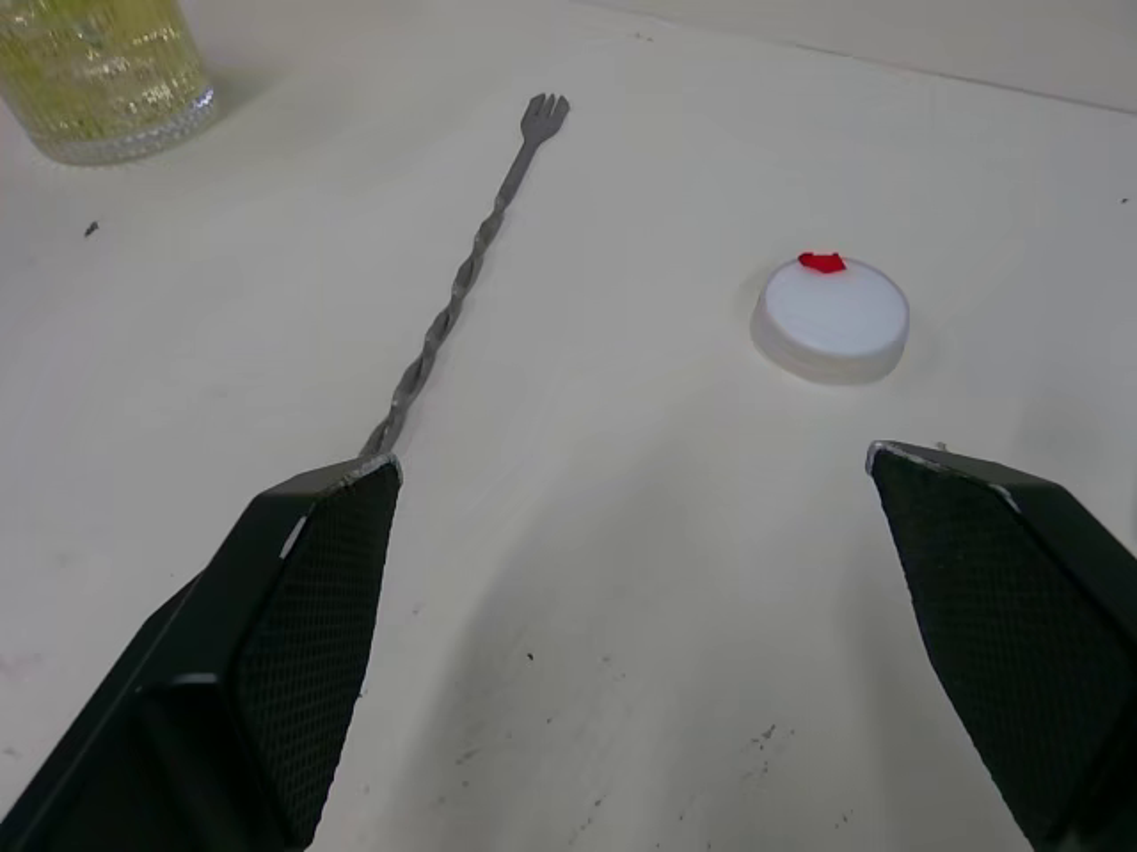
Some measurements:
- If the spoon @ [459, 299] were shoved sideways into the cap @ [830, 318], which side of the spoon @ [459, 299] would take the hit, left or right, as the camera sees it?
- right
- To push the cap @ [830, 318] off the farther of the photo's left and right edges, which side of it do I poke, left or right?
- right
